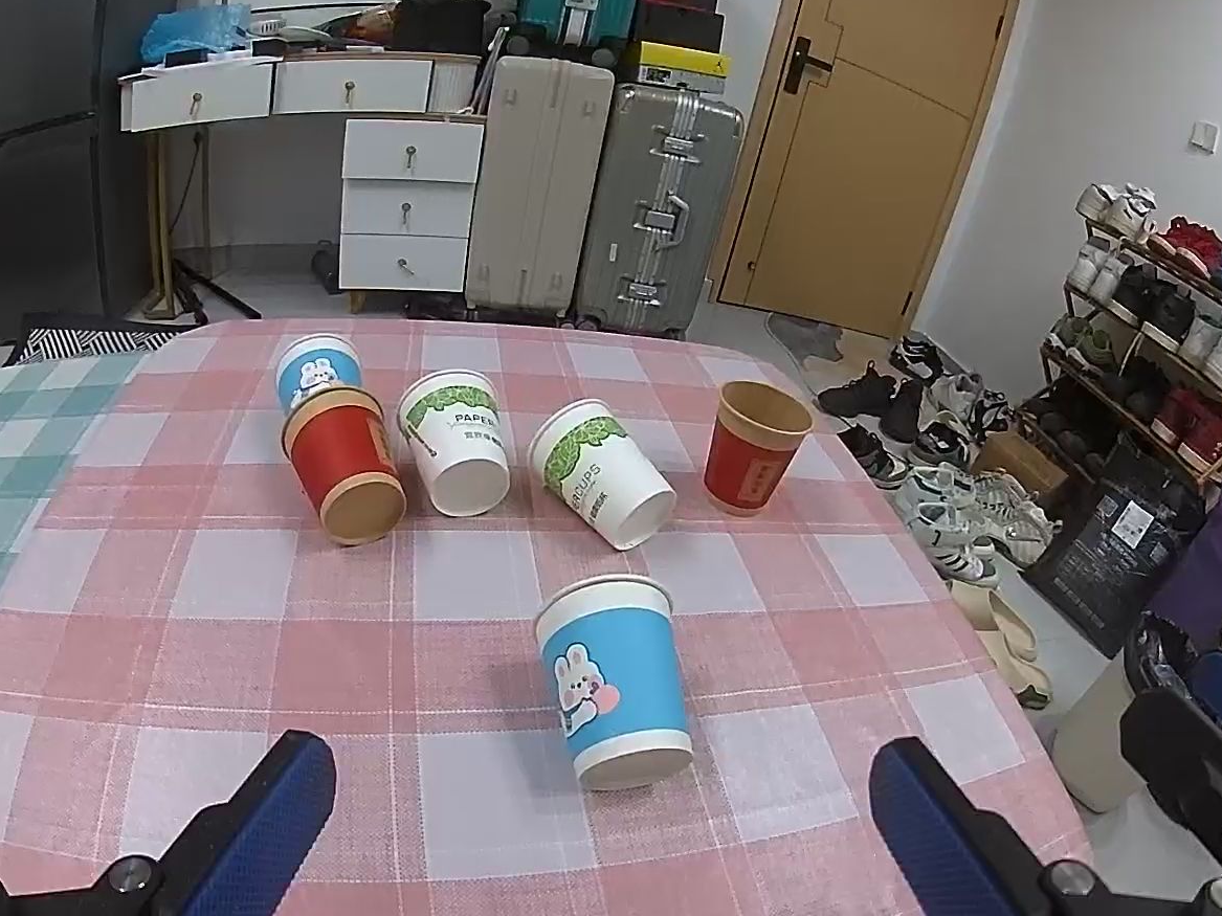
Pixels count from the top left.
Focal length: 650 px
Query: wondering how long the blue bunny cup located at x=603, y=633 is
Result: Approximately 100mm.
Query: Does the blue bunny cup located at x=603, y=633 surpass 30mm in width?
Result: Yes.
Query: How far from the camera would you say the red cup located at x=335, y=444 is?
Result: Approximately 369mm.
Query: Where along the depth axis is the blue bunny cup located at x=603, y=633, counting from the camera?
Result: Approximately 292mm.
